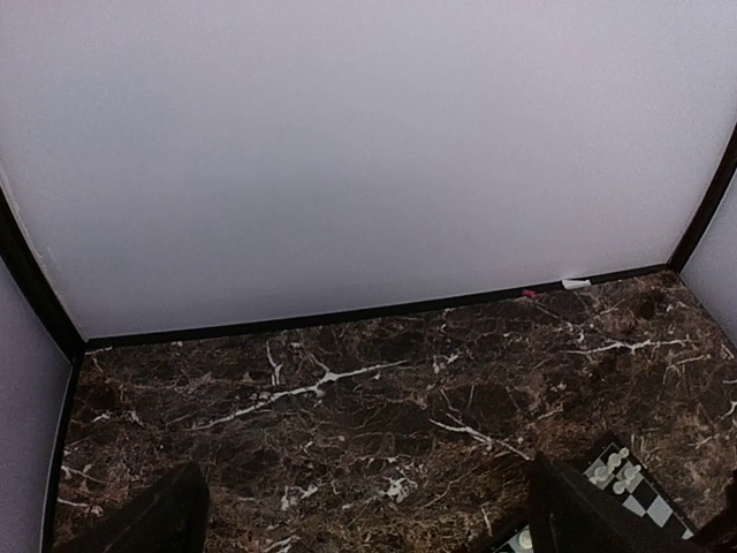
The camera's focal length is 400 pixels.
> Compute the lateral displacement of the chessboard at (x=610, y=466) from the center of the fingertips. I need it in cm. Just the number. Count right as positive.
+29.2
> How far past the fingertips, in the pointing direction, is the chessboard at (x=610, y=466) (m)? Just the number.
0.181
